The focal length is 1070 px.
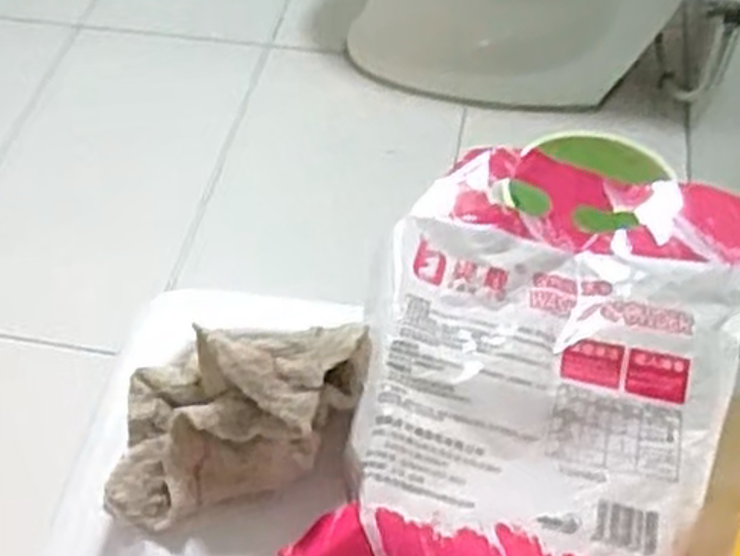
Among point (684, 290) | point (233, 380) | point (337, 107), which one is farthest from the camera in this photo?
point (337, 107)

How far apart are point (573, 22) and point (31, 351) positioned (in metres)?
1.104

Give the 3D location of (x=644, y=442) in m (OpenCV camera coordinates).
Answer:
(0.121, 0.073, 0.488)

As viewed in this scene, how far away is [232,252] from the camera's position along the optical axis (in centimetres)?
233.4

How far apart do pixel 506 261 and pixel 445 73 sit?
1.644 meters

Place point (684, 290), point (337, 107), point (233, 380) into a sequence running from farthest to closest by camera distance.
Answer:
point (337, 107) > point (684, 290) > point (233, 380)

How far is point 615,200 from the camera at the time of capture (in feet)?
1.887

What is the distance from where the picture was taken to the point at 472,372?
498mm

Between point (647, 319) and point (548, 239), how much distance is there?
0.062m

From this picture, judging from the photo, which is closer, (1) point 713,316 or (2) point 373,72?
(1) point 713,316

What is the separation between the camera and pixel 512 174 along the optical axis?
557mm

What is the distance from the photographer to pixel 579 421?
1.616ft

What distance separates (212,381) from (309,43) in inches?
71.13

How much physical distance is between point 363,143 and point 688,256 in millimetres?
1680

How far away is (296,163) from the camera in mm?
2247

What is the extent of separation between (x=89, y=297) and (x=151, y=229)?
21.0 centimetres

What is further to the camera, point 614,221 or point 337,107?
point 337,107

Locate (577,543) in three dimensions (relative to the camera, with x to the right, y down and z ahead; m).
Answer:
(0.086, 0.110, 0.455)

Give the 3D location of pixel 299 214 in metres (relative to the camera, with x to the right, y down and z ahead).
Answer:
(-0.150, -0.135, 2.269)

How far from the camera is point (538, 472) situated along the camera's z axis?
475 mm

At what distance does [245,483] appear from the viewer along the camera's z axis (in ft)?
1.613

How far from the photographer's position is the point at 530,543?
1.483 ft
